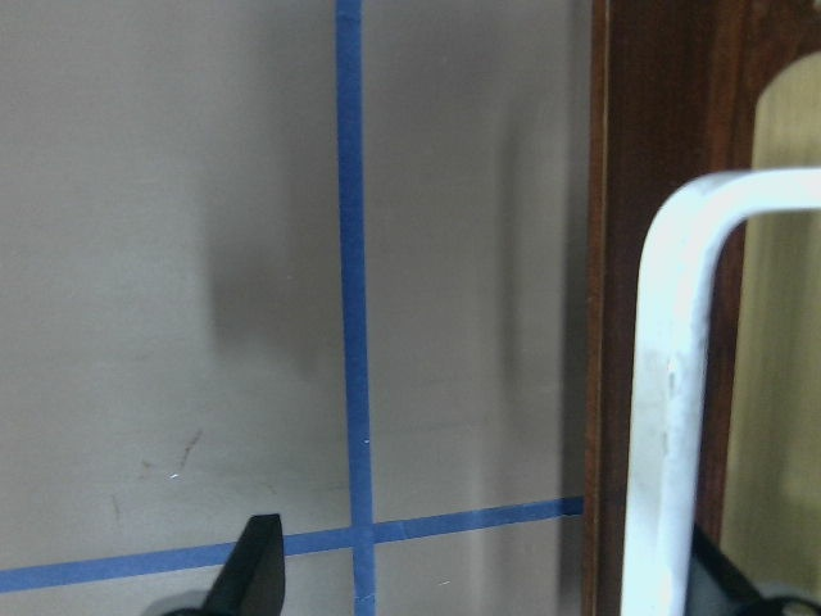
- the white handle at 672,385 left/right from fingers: right by 4.7 cm
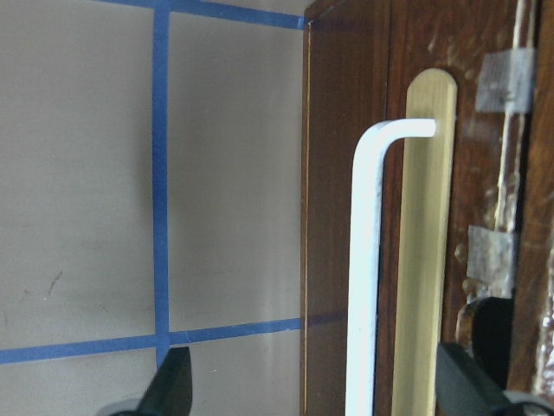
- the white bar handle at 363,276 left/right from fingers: right by 2.3 cm
